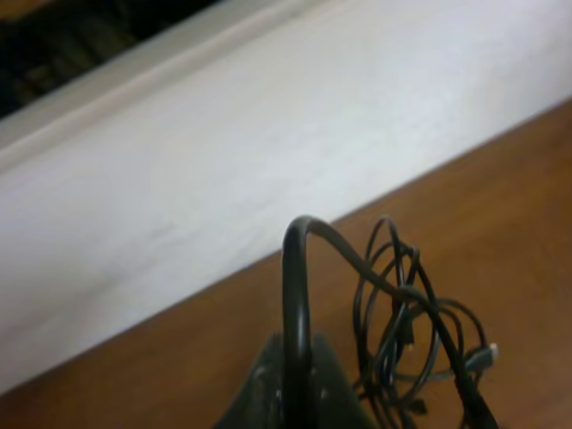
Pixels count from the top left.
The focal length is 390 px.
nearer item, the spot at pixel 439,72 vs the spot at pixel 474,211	the spot at pixel 439,72
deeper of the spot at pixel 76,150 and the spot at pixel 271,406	the spot at pixel 76,150
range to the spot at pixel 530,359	47.1 cm
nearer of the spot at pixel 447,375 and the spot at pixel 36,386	the spot at pixel 447,375
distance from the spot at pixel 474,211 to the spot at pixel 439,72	23.1 cm
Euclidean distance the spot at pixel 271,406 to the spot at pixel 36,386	83.0 cm
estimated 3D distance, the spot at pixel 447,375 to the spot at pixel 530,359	10.7 cm
